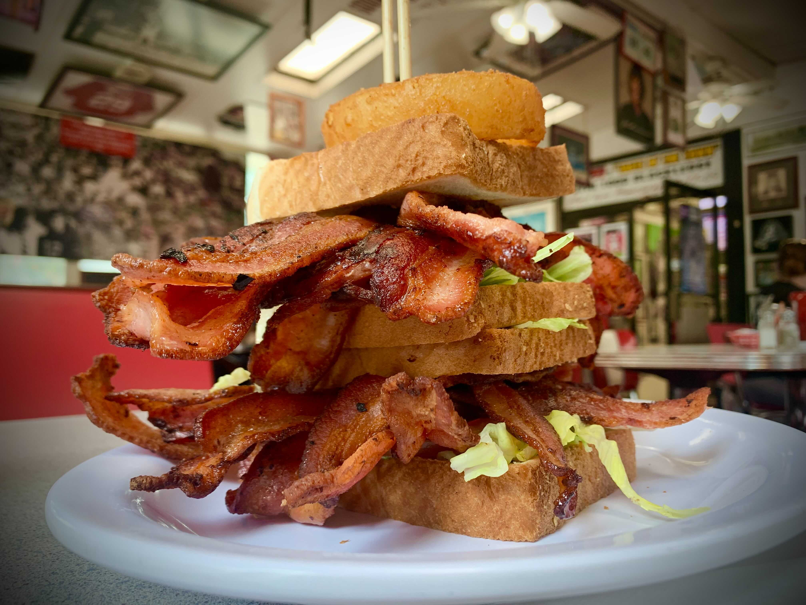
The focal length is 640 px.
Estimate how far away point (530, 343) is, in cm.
23.4
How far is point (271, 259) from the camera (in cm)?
20.7
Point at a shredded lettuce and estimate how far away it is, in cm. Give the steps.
Location: (608, 460)
Opposite edges: (552, 411), (684, 518)
Size in the image = √((684 − 552)² + (518 − 411)²) = 170 px
Physical size ≈ 6.1 cm
Depth = focal length × physical size ÷ size in the image = 640 × 6.1 ÷ 170 = 23.0 cm
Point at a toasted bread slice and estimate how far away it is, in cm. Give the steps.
Location: (409, 169)
Opposite edges: (254, 184), (566, 160)
Size in the image = √((566 − 254)² + (184 − 160)²) = 313 px
Physical size ≈ 11.8 cm
Depth = focal length × physical size ÷ size in the image = 640 × 11.8 ÷ 313 = 24.1 cm
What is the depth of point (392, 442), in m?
0.197
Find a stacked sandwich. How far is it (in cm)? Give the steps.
Location: (392, 328)
Opposite edges: (73, 382), (639, 294)
Size in the image = √((639 − 73)² + (382 − 294)²) = 573 px
Physical size ≈ 20.0 cm
Depth = focal length × physical size ÷ size in the image = 640 × 20.0 ÷ 573 = 22.3 cm
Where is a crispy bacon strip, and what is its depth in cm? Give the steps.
Location: (250, 253)
Opposite edges: (124, 275), (373, 227)
Size in the image = √((373 − 124)² + (275 − 227)²) = 254 px
Physical size ≈ 8.2 cm
Depth = focal length × physical size ÷ size in the image = 640 × 8.2 ÷ 254 = 20.7 cm
